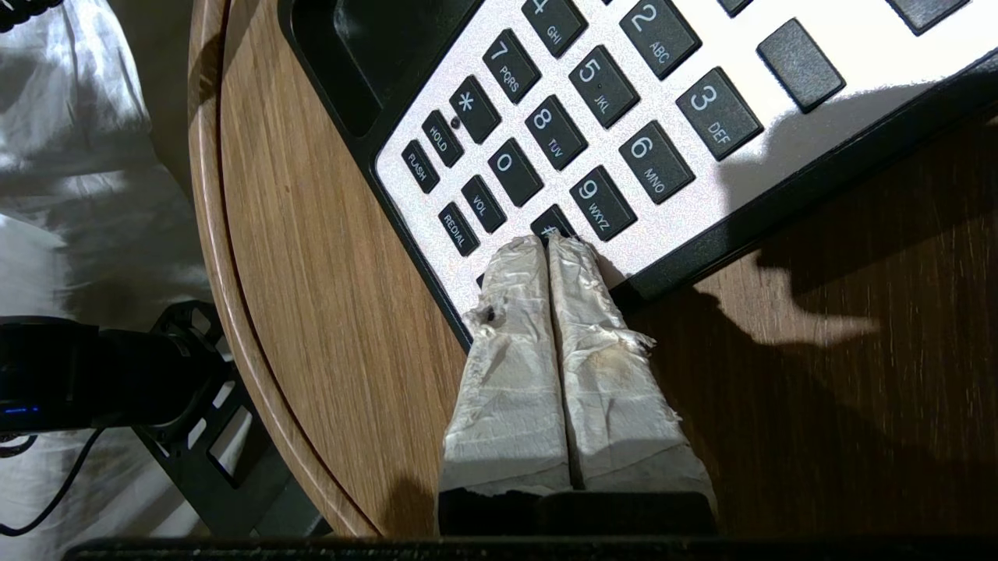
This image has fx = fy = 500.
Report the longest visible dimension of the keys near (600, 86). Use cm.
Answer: 1.5 centimetres.
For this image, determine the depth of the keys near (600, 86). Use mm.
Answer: 107 millimetres.
